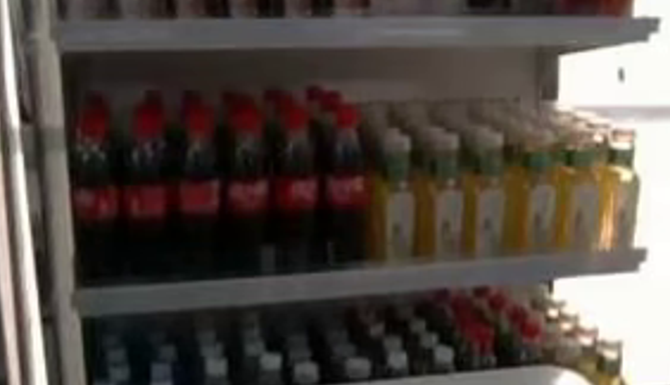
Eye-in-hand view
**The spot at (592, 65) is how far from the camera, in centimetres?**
159.5 centimetres.

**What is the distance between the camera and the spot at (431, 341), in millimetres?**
1257 millimetres.

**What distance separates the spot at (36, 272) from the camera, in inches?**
38.2 inches.

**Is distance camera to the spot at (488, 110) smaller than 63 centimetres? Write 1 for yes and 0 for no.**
0

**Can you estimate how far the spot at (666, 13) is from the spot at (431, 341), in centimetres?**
103.1 centimetres.

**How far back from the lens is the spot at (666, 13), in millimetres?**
1816 millimetres.

